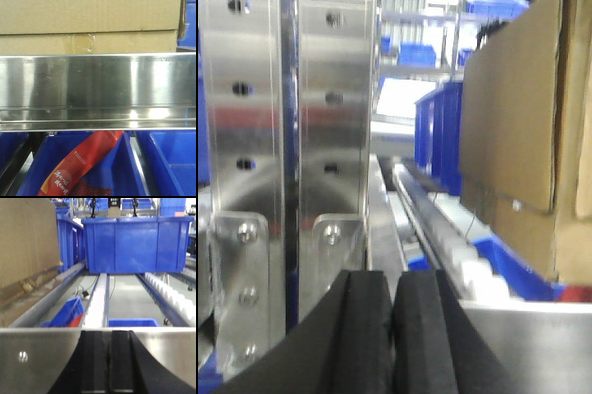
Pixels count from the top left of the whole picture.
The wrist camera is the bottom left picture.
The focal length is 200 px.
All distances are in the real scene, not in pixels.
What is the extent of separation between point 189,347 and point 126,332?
10.2 centimetres

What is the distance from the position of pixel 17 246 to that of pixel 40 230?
11.8cm

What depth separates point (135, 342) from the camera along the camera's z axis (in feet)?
0.324

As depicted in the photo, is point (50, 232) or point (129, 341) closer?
point (129, 341)

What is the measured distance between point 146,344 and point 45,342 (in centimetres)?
9.3

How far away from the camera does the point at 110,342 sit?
0.109 meters

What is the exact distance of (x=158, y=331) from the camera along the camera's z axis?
189mm

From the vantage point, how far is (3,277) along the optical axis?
0.275 m

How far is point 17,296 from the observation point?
0.319 m

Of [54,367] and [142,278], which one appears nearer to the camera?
[54,367]

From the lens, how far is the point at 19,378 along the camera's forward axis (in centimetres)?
17.6

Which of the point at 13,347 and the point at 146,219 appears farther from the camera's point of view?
the point at 146,219

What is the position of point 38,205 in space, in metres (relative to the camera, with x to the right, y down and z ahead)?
(-0.121, -0.184, 0.410)

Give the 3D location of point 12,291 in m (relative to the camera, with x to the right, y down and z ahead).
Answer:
(-0.125, -0.006, 0.303)

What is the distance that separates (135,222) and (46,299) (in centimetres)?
41.1

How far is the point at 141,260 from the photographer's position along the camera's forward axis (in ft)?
2.192

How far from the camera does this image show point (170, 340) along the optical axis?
184 mm
